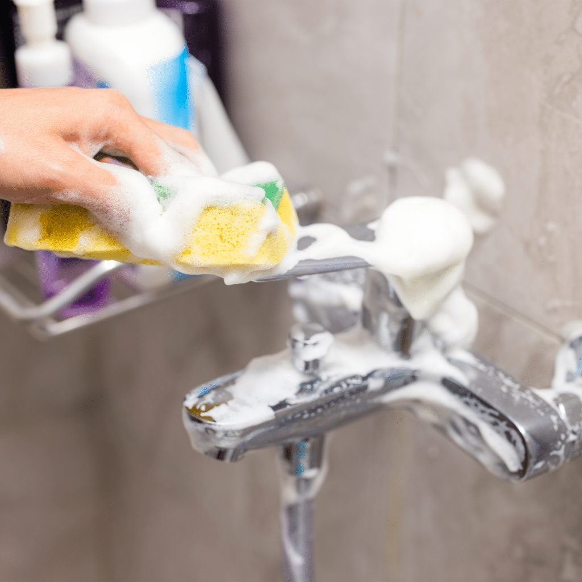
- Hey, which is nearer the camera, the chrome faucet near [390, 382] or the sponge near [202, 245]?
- the sponge
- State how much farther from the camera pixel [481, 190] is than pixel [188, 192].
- 4.6 inches
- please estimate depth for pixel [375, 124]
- 22.0 inches
